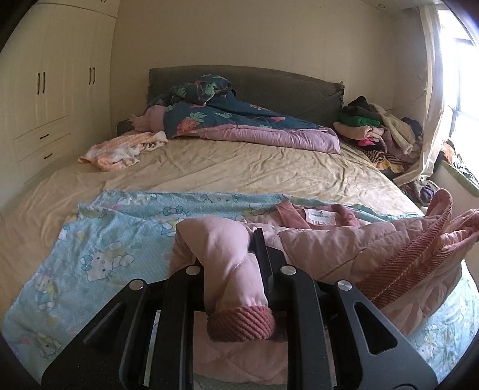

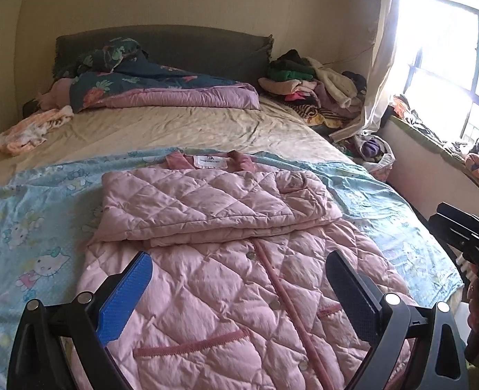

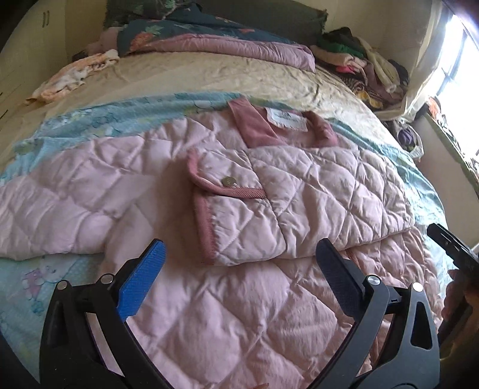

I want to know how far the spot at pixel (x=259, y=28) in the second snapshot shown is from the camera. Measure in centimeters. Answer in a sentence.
From the look of it, the spot at pixel (x=259, y=28) in the second snapshot shown is 175.7 cm from the camera.

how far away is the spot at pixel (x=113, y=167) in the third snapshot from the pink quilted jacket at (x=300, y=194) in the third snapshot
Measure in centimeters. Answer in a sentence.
Measured in 3D, the distance from the pink quilted jacket at (x=300, y=194) in the third snapshot to the spot at pixel (x=113, y=167) in the third snapshot is 23.4 cm.

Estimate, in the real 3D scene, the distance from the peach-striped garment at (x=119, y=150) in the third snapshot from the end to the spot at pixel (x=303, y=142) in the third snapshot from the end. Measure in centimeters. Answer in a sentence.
As the crow flies, the peach-striped garment at (x=119, y=150) in the third snapshot from the end to the spot at pixel (x=303, y=142) in the third snapshot from the end is 107.5 cm.

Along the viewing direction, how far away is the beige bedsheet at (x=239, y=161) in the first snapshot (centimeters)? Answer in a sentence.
The distance from the camera to the beige bedsheet at (x=239, y=161) in the first snapshot is 83.3 cm.

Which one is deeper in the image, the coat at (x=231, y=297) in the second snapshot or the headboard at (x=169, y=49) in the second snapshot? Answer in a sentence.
Of the pair the headboard at (x=169, y=49) in the second snapshot and the coat at (x=231, y=297) in the second snapshot, the one farther out is the headboard.

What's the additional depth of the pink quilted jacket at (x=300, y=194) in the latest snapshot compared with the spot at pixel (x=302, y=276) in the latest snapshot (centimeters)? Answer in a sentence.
With the spot at pixel (x=302, y=276) in the latest snapshot set to zero depth, the pink quilted jacket at (x=300, y=194) in the latest snapshot sits at 3.1 cm.

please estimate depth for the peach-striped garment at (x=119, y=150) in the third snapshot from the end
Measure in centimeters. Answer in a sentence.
The peach-striped garment at (x=119, y=150) in the third snapshot from the end has a depth from the camera of 76.5 cm.

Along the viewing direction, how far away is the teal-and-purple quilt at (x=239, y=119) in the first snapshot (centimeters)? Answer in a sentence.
The camera depth at the teal-and-purple quilt at (x=239, y=119) in the first snapshot is 113.0 cm.

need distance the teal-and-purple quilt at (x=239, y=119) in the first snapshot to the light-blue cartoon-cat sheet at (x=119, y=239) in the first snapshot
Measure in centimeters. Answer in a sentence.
A straight line from the teal-and-purple quilt at (x=239, y=119) in the first snapshot to the light-blue cartoon-cat sheet at (x=119, y=239) in the first snapshot would be 100.6 cm long.

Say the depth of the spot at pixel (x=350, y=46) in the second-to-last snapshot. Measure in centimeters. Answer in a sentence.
The camera sees the spot at pixel (x=350, y=46) in the second-to-last snapshot at a depth of 177.0 cm.

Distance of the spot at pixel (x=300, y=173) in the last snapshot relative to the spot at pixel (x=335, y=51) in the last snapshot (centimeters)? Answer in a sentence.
Measured in 3D, the distance from the spot at pixel (x=335, y=51) in the last snapshot to the spot at pixel (x=300, y=173) in the last snapshot is 163.9 cm.

